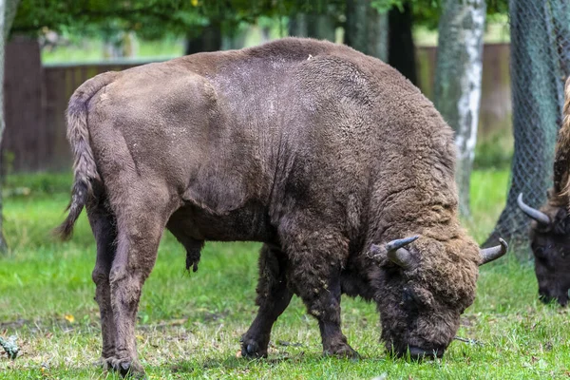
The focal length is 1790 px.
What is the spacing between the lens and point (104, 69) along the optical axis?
4578 cm

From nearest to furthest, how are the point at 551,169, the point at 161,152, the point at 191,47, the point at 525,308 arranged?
the point at 161,152 < the point at 525,308 < the point at 551,169 < the point at 191,47

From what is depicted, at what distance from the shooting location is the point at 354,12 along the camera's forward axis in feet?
90.0

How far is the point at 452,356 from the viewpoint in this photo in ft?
41.8

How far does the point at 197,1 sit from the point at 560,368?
15190 millimetres

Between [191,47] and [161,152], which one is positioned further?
[191,47]

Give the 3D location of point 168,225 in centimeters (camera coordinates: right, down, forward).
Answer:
(-83, 26, 1280)

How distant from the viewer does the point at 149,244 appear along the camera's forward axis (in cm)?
1167

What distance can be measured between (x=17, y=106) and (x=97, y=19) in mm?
11944

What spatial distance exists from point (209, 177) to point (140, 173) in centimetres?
75

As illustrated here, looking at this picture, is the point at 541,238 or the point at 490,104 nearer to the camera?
the point at 541,238

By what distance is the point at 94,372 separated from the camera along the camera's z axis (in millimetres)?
11727

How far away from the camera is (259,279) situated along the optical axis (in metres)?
13.8

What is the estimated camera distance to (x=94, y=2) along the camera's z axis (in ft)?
101

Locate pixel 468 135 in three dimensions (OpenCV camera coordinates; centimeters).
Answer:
(257, -76, 2500)

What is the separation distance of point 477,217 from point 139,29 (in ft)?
36.9

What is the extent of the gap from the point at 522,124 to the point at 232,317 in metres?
5.23

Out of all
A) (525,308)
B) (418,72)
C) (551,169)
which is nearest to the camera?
(525,308)

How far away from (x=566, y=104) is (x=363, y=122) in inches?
124

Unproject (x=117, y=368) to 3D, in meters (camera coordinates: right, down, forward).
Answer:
(-1.07, 1.14, 11.45)

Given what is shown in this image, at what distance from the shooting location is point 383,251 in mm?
12586

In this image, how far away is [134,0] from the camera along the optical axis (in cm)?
3187

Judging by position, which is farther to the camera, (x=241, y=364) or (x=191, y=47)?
(x=191, y=47)
